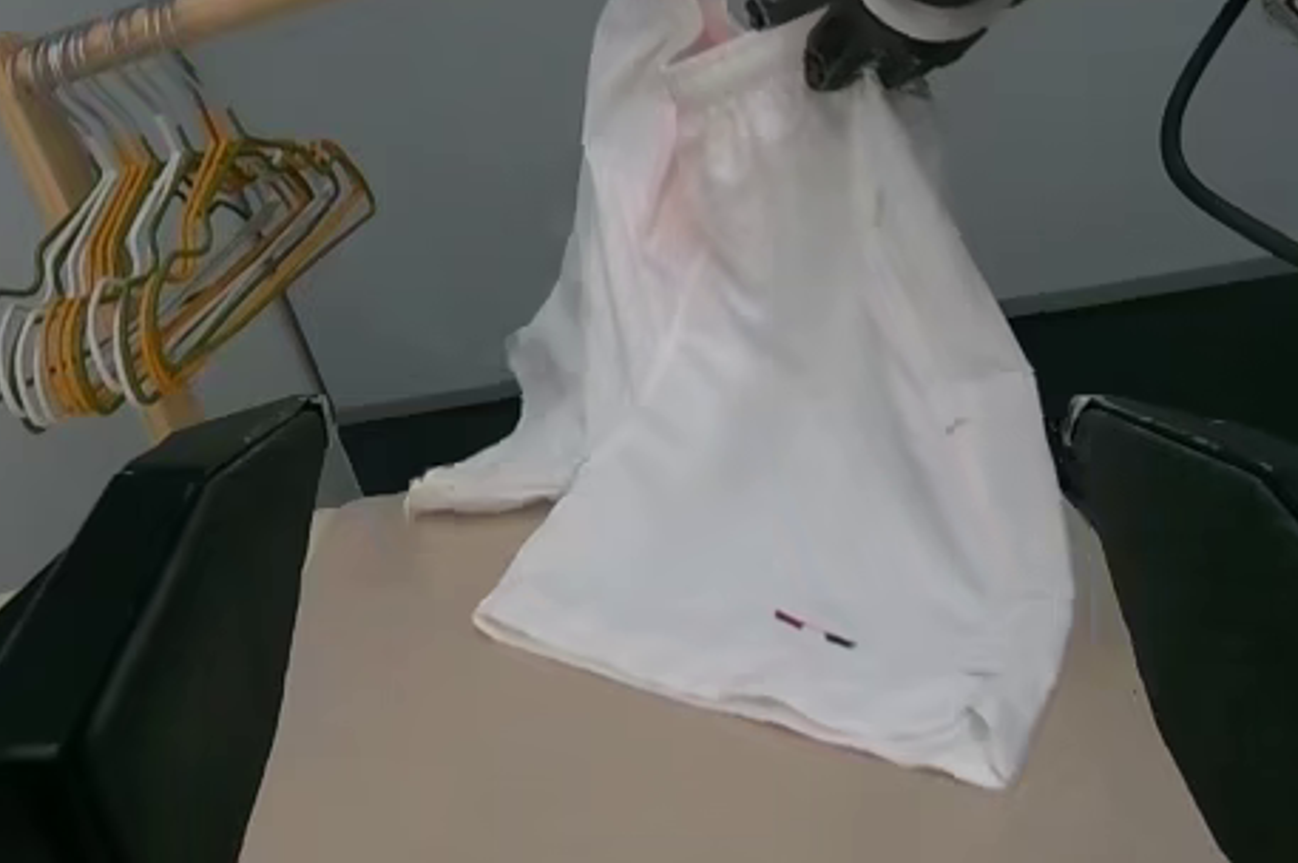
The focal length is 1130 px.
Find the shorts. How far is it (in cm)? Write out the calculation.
Location: (779, 430)
Edges: (687, 700), (925, 104)
Size in the image = sqrt((925 - 687)^2 + (700 - 104)^2) = 642 px
Physical size: about 27.1 cm
Distance = focal length * physical size / size in the image = 1130 * 27.1 / 642 = 47.7 cm
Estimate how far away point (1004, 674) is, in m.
0.38
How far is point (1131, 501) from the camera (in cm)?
9.4
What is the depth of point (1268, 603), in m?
0.07
